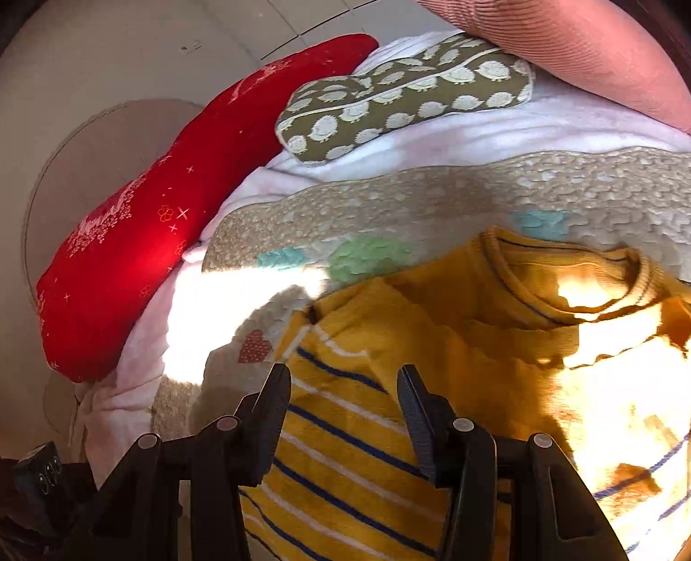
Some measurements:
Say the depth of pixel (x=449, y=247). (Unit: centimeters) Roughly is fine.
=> Around 22 centimeters
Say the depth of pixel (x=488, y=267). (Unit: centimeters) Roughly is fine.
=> Around 18 centimeters
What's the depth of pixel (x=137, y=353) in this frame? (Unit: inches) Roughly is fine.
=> Around 18 inches
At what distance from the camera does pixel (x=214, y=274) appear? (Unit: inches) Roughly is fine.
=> Around 16 inches
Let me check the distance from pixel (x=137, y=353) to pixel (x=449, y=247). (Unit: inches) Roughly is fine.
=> Around 24 inches
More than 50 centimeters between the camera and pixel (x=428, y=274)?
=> No
